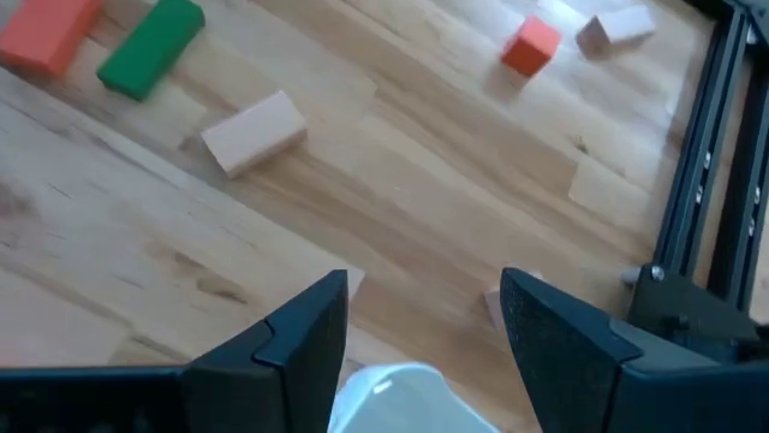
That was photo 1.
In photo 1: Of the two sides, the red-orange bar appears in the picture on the left.
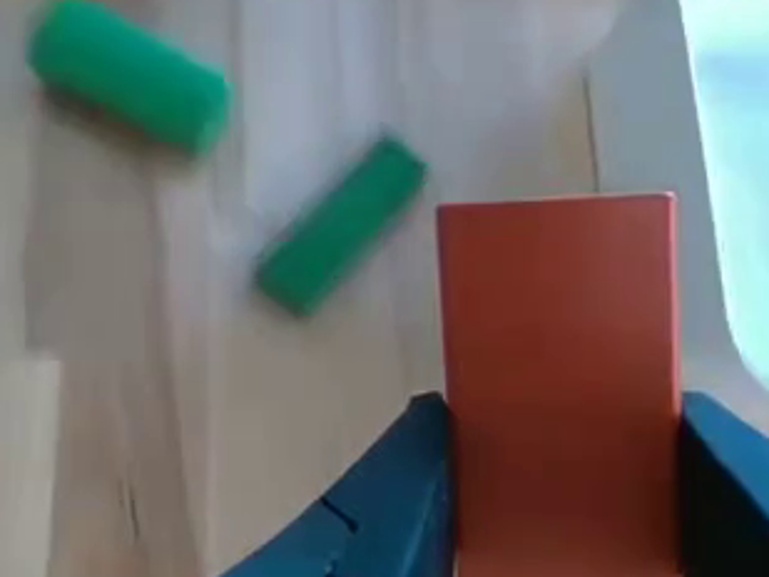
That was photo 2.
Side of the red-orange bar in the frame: right.
